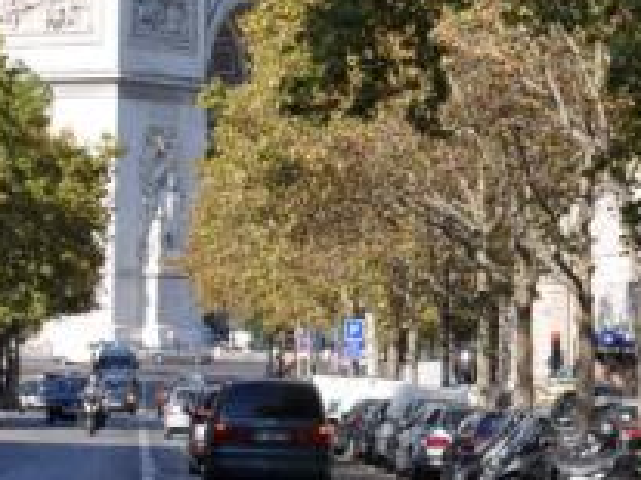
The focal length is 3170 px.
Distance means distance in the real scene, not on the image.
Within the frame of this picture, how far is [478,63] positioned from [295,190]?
687 inches

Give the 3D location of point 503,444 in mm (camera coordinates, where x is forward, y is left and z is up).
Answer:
(46104, -2642, -2958)

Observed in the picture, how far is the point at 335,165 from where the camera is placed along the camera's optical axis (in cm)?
6723

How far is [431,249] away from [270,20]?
20.0m

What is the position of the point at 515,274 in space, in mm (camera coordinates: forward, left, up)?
(65771, -4027, -703)

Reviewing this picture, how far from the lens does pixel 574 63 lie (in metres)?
50.8

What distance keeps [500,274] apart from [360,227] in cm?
1242

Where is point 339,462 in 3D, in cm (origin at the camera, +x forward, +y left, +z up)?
(7475, -43, -524)

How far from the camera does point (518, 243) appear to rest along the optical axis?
57.4 metres

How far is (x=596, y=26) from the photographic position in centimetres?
3747

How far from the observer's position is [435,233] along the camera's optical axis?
7779 centimetres

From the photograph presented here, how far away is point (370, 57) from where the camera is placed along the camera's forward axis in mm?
36308

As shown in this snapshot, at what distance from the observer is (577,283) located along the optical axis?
5296 centimetres

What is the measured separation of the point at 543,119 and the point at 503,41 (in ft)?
13.3

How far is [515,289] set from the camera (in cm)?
6490

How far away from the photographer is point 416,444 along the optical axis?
57.1 m
